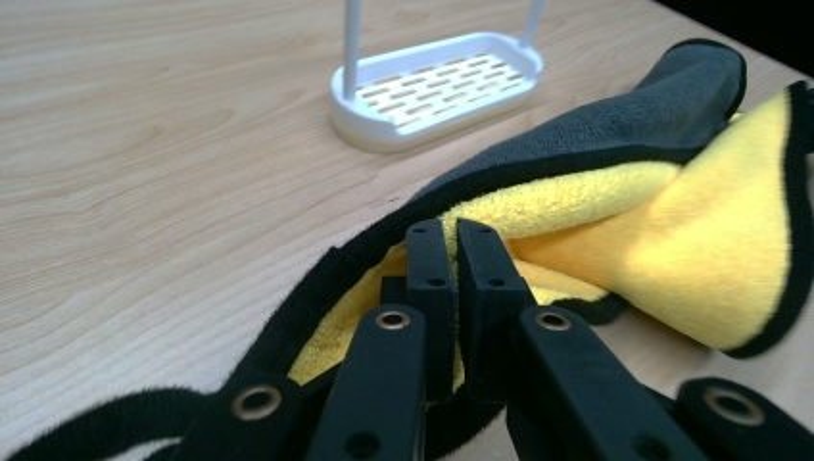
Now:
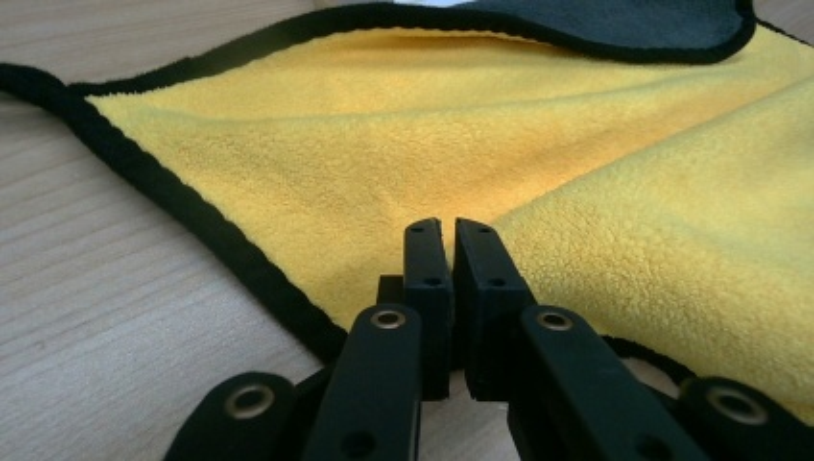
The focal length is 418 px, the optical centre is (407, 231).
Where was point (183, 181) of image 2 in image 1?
hidden
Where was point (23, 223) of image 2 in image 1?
[142, 335]
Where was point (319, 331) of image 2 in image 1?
hidden
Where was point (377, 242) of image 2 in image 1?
hidden
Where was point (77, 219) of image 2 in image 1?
[177, 328]
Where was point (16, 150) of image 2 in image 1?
[130, 278]
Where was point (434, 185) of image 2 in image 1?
hidden
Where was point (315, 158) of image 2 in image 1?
hidden
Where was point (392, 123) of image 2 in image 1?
hidden
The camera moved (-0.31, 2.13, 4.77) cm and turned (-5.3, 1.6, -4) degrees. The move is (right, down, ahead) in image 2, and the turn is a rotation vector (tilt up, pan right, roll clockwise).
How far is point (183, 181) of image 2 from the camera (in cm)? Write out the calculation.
Match in image 1: hidden, so can't triangulate
Depth: about 11.9 cm
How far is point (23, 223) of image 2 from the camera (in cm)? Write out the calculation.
Match in image 1: (142, 335)
Lens distortion: small
With the camera's turn undone = (142, 335) rotated by (5.3, -1.6, 4) degrees = (125, 277)
Parallax in x = 125 - 23 = 102 px
Pixels from centre = 125 - 407 = -282 px
Depth = (focal length * move right - pixels from centre * move ahead) / parallax = (418 * (-0.31) - (-282) * 4.77) / 102 = (-129.58 - (-1345.14)) / 102 = 1215.56 / 102 = 11.9 cm
